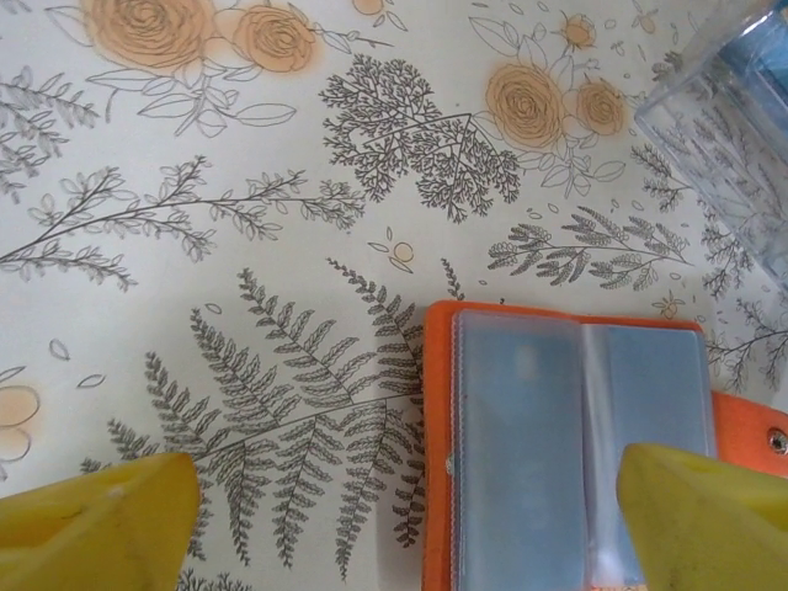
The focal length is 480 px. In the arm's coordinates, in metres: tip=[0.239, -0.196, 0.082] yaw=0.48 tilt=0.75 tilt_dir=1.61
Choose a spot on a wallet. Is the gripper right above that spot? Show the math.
Wallet: pixel (566, 443)
Going straight down, the gripper lands at: (329, 444)
Gap right in the image ≈ 0.080 m
Gap up in the image ≈ -0.002 m
Image right, in the arm's axes = (cos(yaw), sin(yaw)) = (cos(0.48), sin(0.48)) = (0.887, 0.462)
Image up, in the arm's axes = (-sin(yaw), cos(yaw)) = (-0.462, 0.887)
Move = gap right * image right + gap up * image up = 0.080 * (0.887, 0.462) + (-0.002) * (-0.462, 0.887) = (0.072, 0.035) m
Target = tip + move = (0.239, -0.196) + (0.072, 0.035) = (0.311, -0.161) m
Length of the move = sqrt(0.072^2 + 0.035^2) = 0.080 m
Lined up (within 0.02 m)? 0.080 >= 0.02, so no
